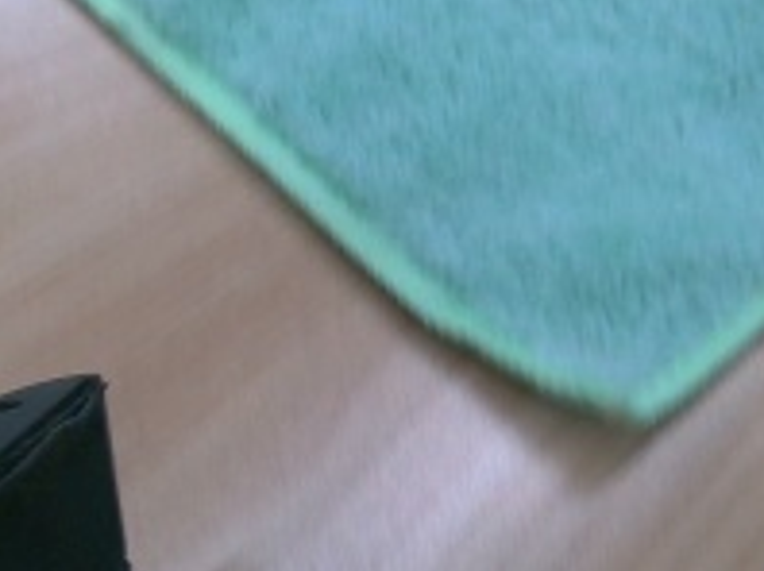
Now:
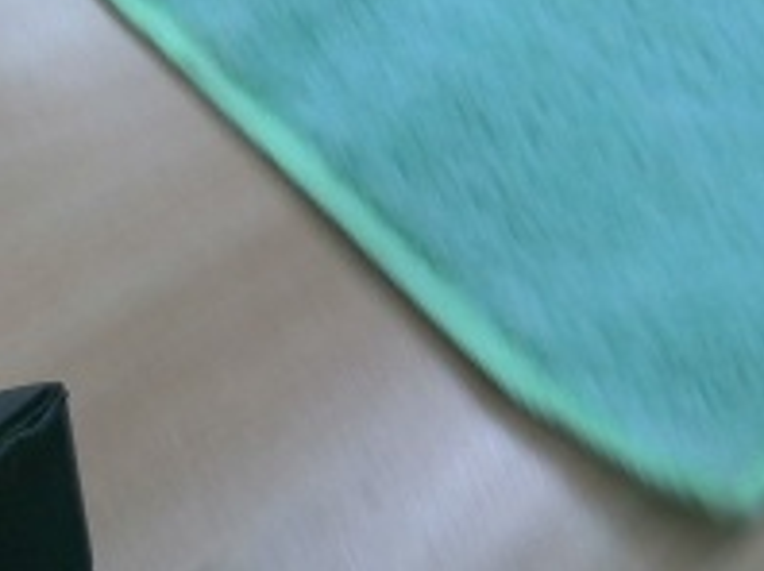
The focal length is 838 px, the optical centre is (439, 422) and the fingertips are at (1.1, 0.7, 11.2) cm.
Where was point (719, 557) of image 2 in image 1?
[624, 466]
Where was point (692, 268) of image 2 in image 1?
[599, 201]
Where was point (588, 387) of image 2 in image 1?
[498, 312]
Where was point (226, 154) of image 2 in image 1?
[158, 110]
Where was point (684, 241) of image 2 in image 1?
[592, 176]
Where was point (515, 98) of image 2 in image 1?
[433, 50]
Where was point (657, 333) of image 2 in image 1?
[564, 261]
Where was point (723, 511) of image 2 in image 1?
[617, 415]
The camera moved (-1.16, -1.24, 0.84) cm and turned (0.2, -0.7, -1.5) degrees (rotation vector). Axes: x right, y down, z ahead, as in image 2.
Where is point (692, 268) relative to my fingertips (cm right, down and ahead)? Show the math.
Same point in image 1: (599, 201)
Lens distortion: small
Without the rotation = (599, 201) rotated by (-0.2, 0.7, 1.5) degrees = (615, 208)
Parallax in x = 615 - 692 = -77 px
Pixels from centre = 615 - 439 = 176 px
Depth = (focal length * move right - pixels from centre * move ahead) / parallax = (838 * (-1.16) - 176 * 0.84) / (-77) = (-972.08 - 147.84) / (-77) = -1119.92 / (-77) = 14.5 cm
Right of the camera = (x - centre x) * depth / focal length = (692 - 439) * 14.5 / 838 = 4.4 cm
Down from the camera = (y - centre y) * depth / focal length = (268 - 422) * 14.5 / 838 = -2.7 cm
From the fingertips = (right, down, depth) - fingertips = (4.4, -2.7, 14.5) - (1.1, 0.7, 11.2) = (3.3, -3.4, 3.3) cm
Is that point where the fingertips would close? no
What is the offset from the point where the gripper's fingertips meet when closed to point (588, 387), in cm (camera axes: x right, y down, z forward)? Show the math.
Same point in image 1: (498, 312)
Lens distortion: small
Without the rotation = (498, 312) rotated by (-0.2, 0.7, 1.5) degrees = (511, 317)
Parallax in x = 511 - 588 = -77 px
Pixels from centre = 511 - 439 = 72 px
Depth = (focal length * move right - pixels from centre * move ahead) / parallax = (838 * (-1.16) - 72 * 0.84) / (-77) = (-972.08 - 60.48) / (-77) = -1032.56 / (-77) = 13.4 cm
Right of the camera = (x - centre x) * depth / focal length = (588 - 439) * 13.4 / 838 = 2.4 cm
Down from the camera = (y - centre y) * depth / focal length = (387 - 422) * 13.4 / 838 = -0.6 cm
From the fingertips = (right, down, depth) - fingertips = (2.4, -0.6, 13.4) - (1.1, 0.7, 11.2) = (1.3, -1.3, 2.2) cm
Is that point where the fingertips would close? no
